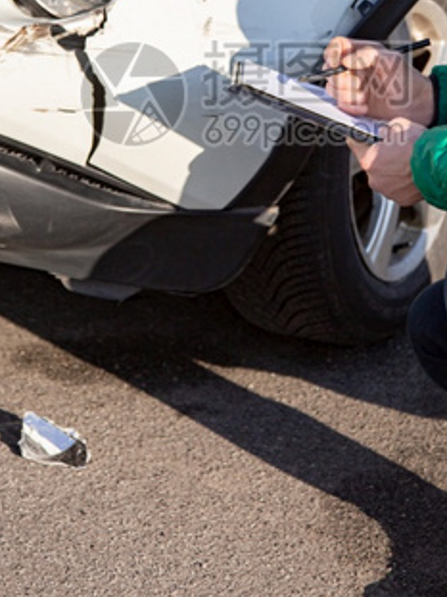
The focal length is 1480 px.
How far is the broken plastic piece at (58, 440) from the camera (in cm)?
269.1
